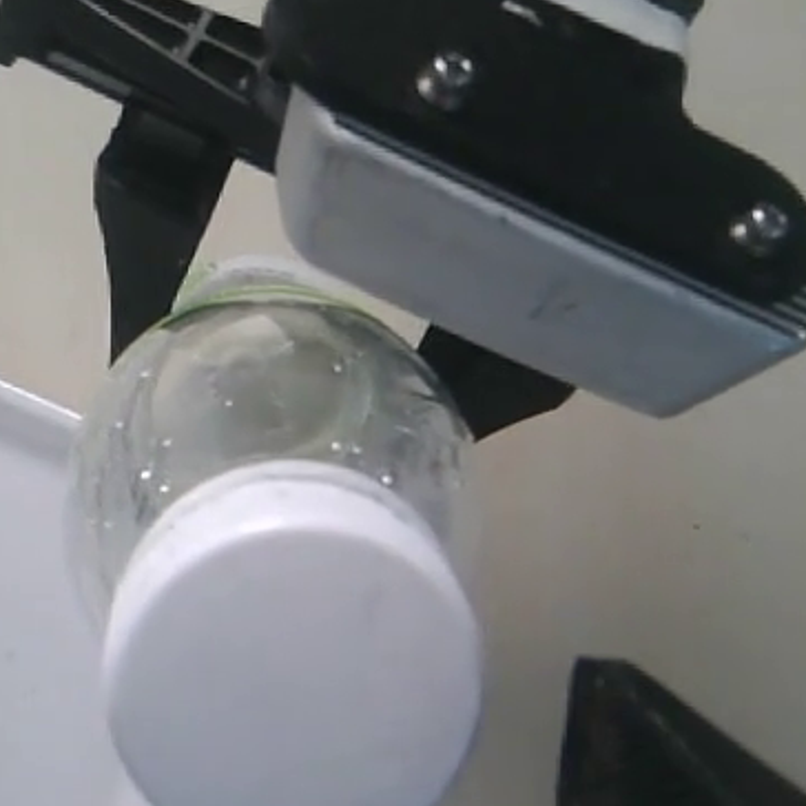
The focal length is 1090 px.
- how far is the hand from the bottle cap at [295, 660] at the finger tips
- Something like 0.015 meters.
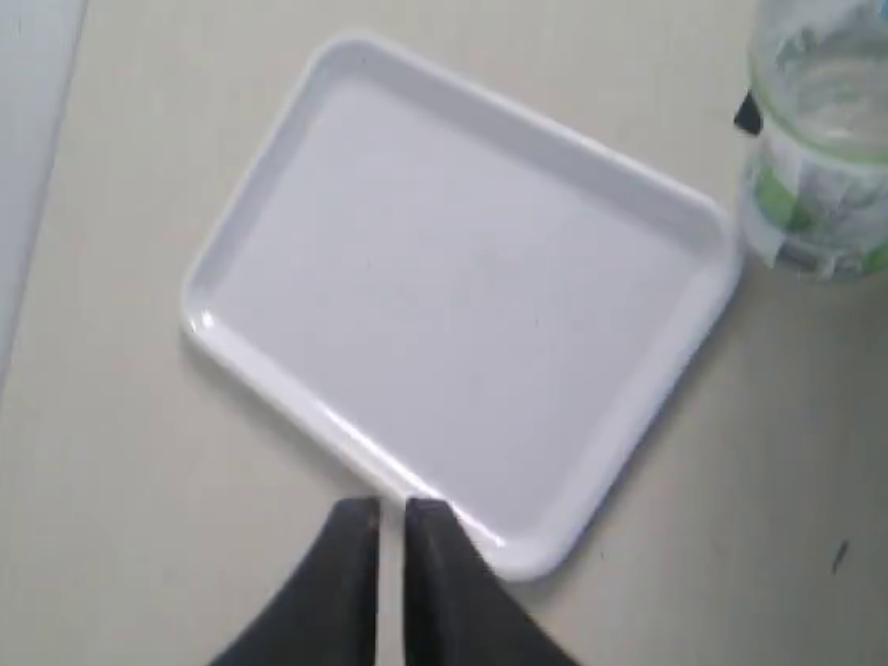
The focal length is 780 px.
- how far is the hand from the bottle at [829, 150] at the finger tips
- Something like 0.195 meters.
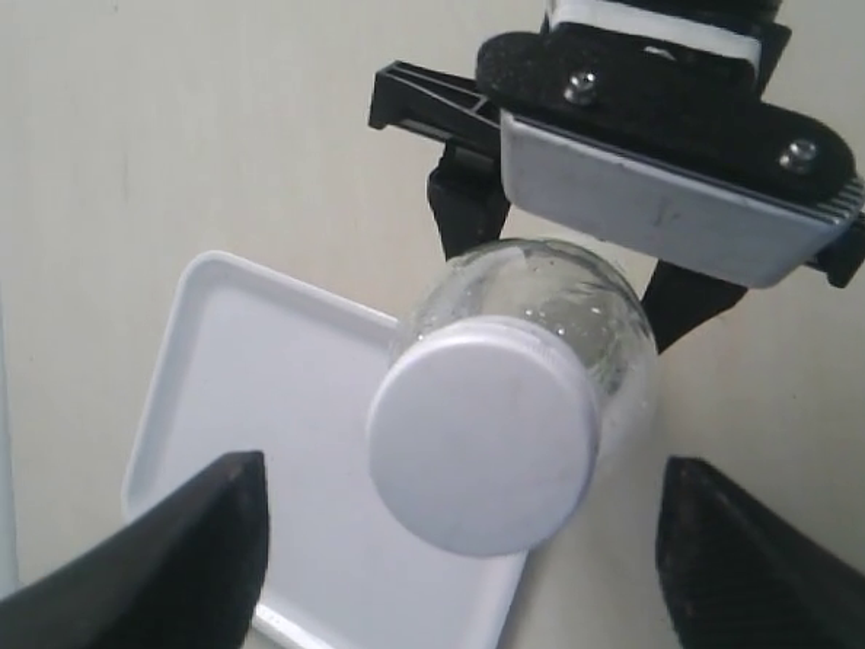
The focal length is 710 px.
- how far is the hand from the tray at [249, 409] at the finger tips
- Something like 0.332 meters.
